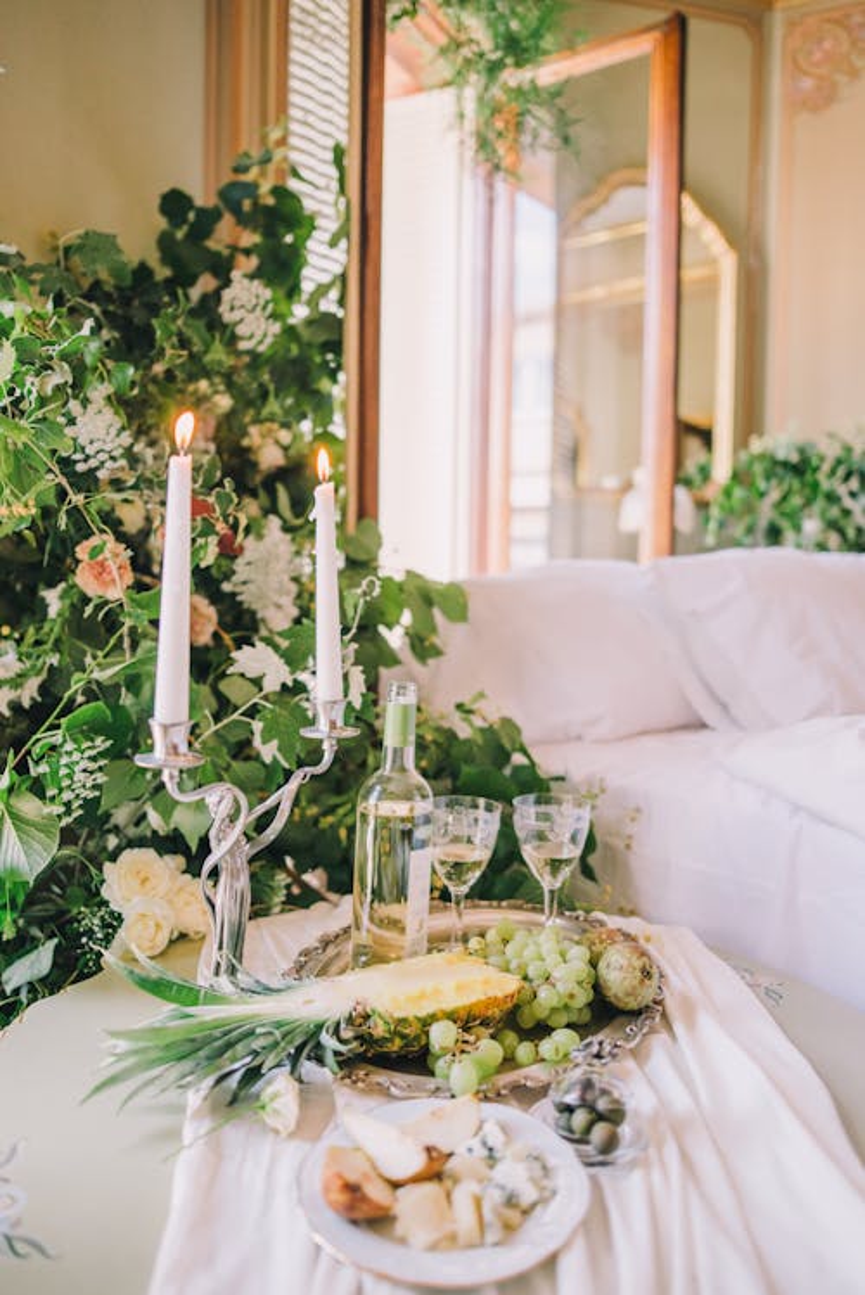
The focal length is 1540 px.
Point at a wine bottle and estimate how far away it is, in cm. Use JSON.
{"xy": [393, 846], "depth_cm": 169.0}
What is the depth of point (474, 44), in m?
3.108
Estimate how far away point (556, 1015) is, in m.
1.617
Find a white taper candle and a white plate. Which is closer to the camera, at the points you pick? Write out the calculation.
White taper candle: at (175, 585), depth ≈ 143.0 cm
White plate: at (454, 1261), depth ≈ 125.7 cm
Depths: 125.7 < 143.0
Answer: white plate
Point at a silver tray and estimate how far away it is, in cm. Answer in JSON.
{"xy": [509, 1078], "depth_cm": 150.8}
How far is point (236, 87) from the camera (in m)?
2.596
